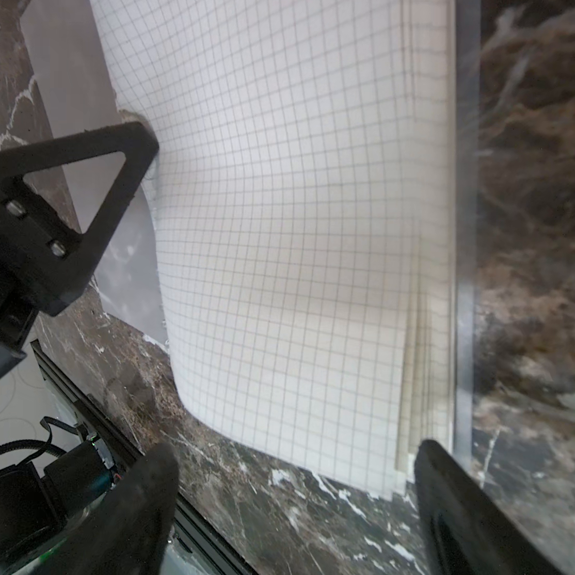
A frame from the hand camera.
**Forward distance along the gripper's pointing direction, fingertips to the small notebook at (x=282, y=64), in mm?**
about 66 millimeters

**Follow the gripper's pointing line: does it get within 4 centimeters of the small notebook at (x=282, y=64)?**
no

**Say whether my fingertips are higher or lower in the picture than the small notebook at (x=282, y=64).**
lower

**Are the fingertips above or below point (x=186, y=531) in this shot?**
above

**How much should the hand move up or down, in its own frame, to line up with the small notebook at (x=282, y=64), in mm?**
91 millimeters up

